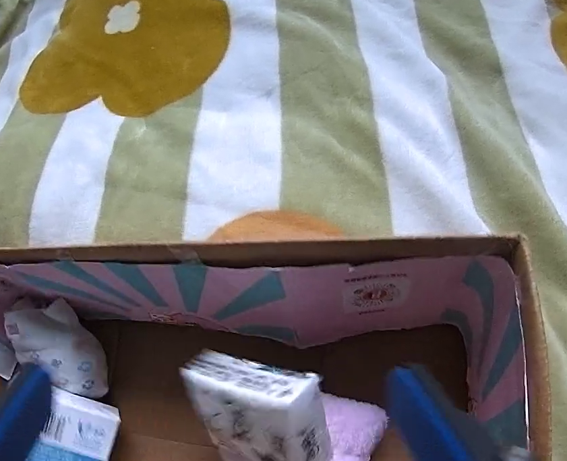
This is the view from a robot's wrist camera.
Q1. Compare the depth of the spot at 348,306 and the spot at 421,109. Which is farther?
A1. The spot at 421,109

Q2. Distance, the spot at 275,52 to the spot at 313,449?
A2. 27.3 cm

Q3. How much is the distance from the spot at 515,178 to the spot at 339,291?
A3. 15.9 cm

